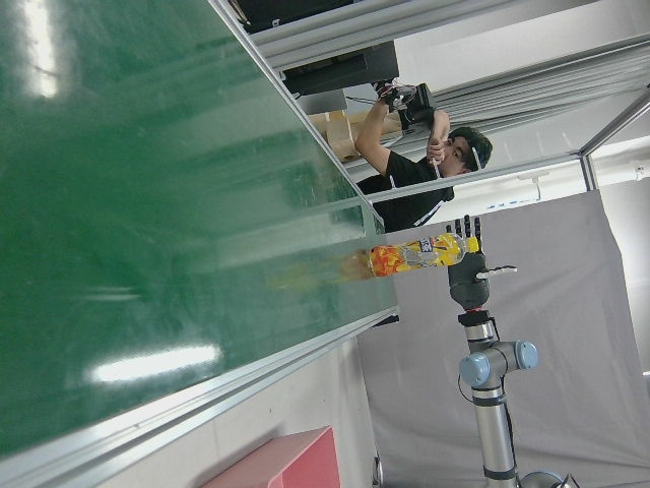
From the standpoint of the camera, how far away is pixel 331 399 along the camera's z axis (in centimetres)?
123.2

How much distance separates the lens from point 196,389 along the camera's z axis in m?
0.218

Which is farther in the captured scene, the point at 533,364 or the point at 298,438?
the point at 533,364

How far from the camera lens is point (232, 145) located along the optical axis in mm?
317

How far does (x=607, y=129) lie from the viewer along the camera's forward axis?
144.7 centimetres

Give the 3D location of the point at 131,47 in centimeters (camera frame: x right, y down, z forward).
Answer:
(-9.0, -9.0, 21.5)

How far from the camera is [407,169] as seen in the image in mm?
1954

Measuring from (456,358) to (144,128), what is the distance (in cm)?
160.9

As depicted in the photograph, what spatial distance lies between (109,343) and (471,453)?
170.8 centimetres

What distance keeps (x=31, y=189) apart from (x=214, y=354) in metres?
0.125

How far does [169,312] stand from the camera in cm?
20.6

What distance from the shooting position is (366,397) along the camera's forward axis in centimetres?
170.5

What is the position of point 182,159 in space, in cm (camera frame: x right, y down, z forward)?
(-7.4, -4.4, 24.2)

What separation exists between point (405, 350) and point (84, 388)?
5.339 ft

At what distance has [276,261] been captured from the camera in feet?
1.202

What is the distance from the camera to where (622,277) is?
61.36 inches

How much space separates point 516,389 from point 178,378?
5.339 ft

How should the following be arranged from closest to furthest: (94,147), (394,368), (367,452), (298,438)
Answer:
(94,147) → (298,438) → (367,452) → (394,368)

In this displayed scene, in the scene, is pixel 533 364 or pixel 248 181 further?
pixel 533 364

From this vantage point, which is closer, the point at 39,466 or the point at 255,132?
the point at 39,466

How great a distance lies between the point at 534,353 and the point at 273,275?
1.092m

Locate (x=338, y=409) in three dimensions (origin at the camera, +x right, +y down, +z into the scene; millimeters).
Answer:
(33, 452, 1284)

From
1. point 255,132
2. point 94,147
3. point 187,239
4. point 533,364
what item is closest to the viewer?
point 94,147
